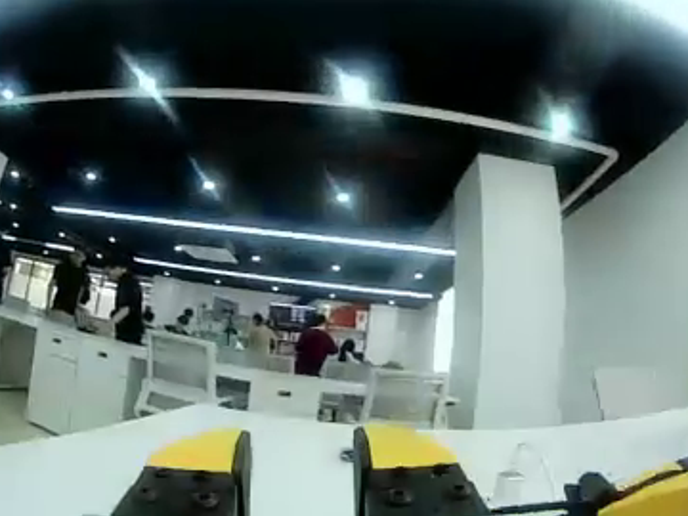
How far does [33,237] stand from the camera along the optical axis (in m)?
4.119

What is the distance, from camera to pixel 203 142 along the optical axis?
351.7 centimetres

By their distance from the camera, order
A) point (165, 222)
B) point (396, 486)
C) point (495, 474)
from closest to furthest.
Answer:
point (396, 486), point (495, 474), point (165, 222)

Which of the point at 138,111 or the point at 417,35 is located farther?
the point at 138,111

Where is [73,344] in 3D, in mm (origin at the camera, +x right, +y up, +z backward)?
(-1659, -575, -2071)

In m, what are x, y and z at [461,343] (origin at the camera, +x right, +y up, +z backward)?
(0.883, -0.637, -2.897)

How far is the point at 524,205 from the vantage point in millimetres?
2891

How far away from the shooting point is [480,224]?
9.394ft

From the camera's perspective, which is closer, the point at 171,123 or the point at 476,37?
the point at 476,37

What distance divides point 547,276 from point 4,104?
15.714ft

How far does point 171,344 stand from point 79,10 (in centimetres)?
236.4

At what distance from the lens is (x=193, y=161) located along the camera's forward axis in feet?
12.492

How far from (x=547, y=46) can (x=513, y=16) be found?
13.61 inches

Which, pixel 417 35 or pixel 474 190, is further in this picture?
pixel 474 190

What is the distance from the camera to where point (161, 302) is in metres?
4.873

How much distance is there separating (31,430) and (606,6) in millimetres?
4360

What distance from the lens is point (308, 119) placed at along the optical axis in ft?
10.352

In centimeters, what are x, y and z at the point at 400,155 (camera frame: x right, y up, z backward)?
(51.1, 89.9, -349.8)

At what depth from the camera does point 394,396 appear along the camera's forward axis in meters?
2.025

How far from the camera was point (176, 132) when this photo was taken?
3367 millimetres

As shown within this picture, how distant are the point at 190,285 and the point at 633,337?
4.939m

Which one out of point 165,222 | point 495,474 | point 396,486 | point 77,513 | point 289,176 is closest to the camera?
point 396,486

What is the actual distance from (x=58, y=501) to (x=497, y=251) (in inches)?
113.48
